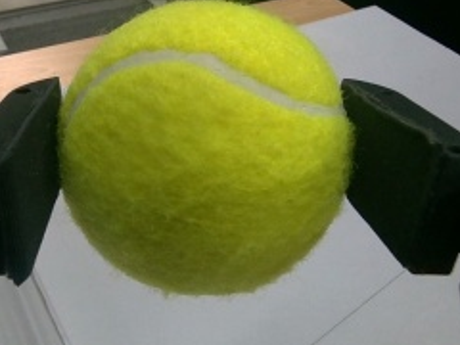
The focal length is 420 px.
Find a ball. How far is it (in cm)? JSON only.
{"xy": [206, 144], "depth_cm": 8.0}
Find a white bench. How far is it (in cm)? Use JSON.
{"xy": [380, 66], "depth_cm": 52.0}
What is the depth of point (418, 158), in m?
0.08
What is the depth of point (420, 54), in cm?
56.1
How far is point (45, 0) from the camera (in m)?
1.96
